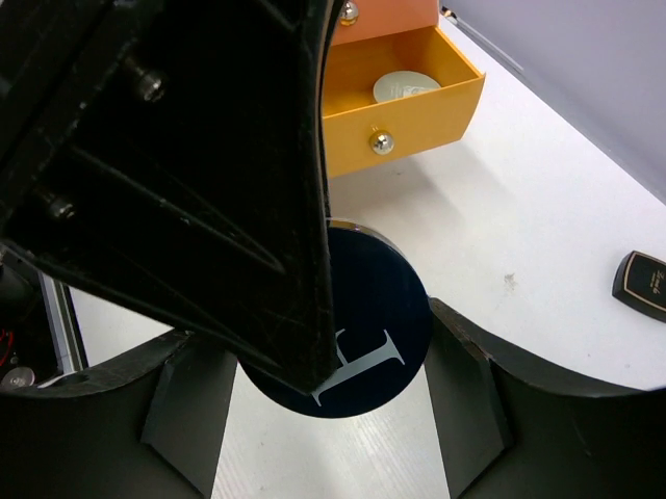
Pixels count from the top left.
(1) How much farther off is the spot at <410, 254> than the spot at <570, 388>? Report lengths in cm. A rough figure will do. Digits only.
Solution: 41
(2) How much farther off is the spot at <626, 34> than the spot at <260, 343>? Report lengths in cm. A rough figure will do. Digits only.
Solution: 43
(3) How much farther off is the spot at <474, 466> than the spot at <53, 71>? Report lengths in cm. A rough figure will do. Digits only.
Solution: 3
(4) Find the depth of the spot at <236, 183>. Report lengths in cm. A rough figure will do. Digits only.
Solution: 8
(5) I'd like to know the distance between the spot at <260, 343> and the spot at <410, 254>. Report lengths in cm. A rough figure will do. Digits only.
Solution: 40
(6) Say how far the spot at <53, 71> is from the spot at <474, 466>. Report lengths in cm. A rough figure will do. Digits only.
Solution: 11
